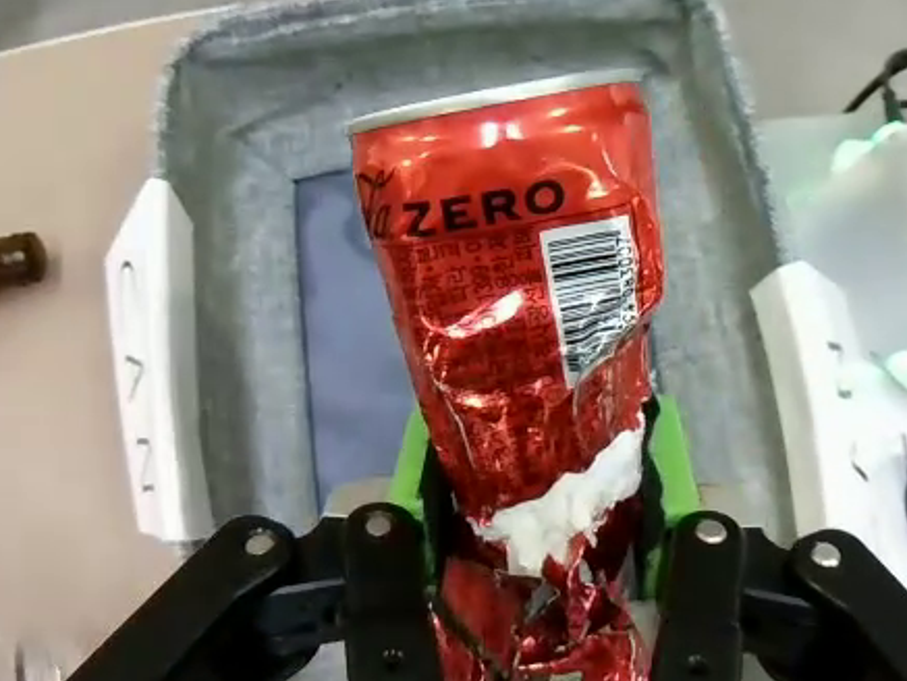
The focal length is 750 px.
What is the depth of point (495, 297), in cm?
10.9
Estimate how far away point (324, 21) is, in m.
0.282
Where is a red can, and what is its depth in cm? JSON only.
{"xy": [511, 196], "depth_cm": 10.4}
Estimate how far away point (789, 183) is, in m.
0.499
